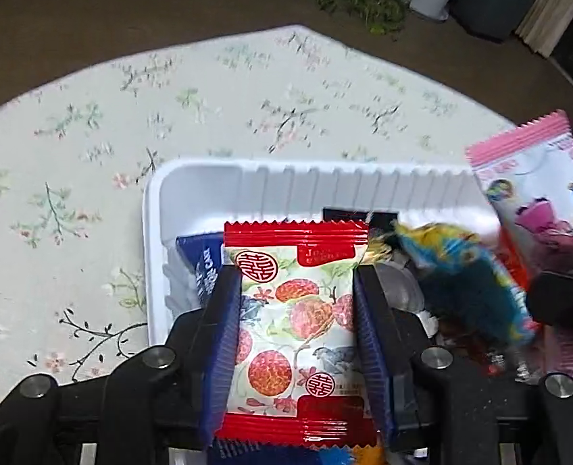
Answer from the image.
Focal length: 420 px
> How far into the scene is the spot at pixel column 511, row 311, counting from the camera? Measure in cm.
18.8cm
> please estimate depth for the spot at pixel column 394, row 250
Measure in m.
0.224m
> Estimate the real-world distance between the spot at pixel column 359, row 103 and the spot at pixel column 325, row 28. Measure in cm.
121.9cm
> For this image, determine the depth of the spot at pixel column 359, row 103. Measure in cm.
36.9cm
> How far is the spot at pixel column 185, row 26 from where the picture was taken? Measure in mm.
1205mm
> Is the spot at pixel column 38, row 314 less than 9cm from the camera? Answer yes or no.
No
